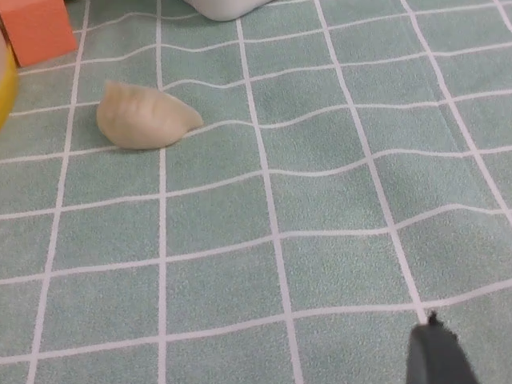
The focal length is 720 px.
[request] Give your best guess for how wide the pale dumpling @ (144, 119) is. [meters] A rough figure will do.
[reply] 0.03 m.
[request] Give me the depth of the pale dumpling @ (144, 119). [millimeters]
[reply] 345 mm.
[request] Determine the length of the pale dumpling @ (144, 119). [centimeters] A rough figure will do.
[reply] 5 cm.
